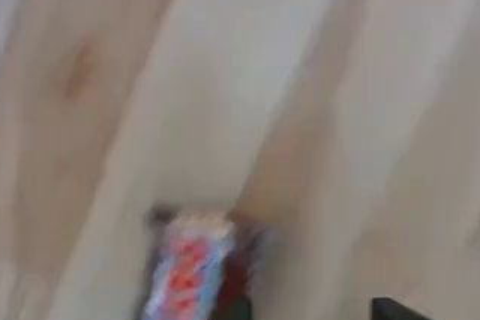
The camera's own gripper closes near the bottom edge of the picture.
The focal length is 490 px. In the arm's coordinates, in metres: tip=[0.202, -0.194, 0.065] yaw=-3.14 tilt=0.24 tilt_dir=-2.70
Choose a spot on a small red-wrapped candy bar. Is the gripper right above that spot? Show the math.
Small red-wrapped candy bar: at (179, 292)
Where the gripper would land: (256, 238)
Offset right in the image ~ -0.029 m
Offset up in the image ~ -0.013 m
Image right, in the arm's axes = (cos(yaw), sin(yaw)) = (cos(-3.14), sin(-3.14)) = (-1.000, -0.002)
Image up, in the arm's axes = (-sin(yaw), cos(yaw)) = (0.002, -1.000)
Move = offset right * image right + offset up * image up = -0.029 * (-1.000, -0.002) + (-0.013) * (0.002, -1.000) = (0.029, 0.013) m
Target = tip + move = (0.202, -0.194) + (0.029, 0.013) = (0.231, -0.181) m
Length of the move = sqrt(0.029**2 + 0.013**2) = 0.032 m
Lined up (within 0.02 m)? 0.032 >= 0.02, so no
